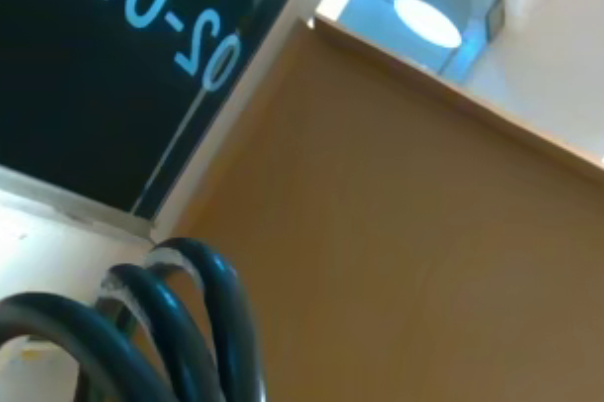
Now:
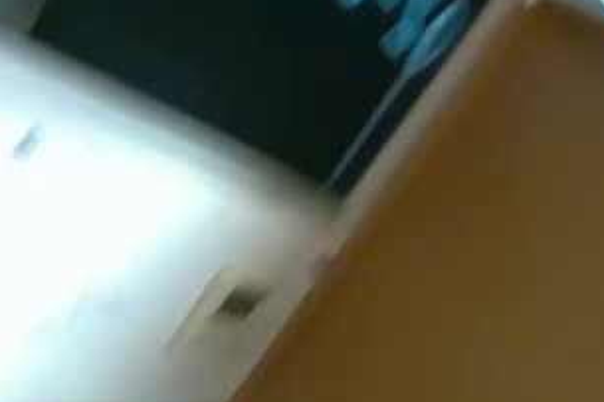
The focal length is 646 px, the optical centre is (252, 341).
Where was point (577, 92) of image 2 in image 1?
[351, 112]
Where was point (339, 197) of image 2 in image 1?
[149, 213]
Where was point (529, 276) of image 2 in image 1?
[325, 279]
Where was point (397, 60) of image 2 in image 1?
[189, 83]
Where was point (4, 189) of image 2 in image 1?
out of view
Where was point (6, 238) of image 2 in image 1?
out of view
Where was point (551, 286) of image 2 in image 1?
[343, 286]
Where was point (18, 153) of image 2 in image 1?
out of view
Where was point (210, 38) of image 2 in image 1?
out of view
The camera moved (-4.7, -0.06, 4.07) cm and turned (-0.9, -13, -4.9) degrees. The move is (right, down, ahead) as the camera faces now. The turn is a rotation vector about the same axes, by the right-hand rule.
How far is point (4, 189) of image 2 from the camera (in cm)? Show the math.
In image 1: out of view, so can't triangulate
Estimated depth ≈ 56.4 cm
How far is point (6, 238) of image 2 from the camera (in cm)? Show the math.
In image 1: out of view, so can't triangulate
Estimated depth ≈ 59.9 cm
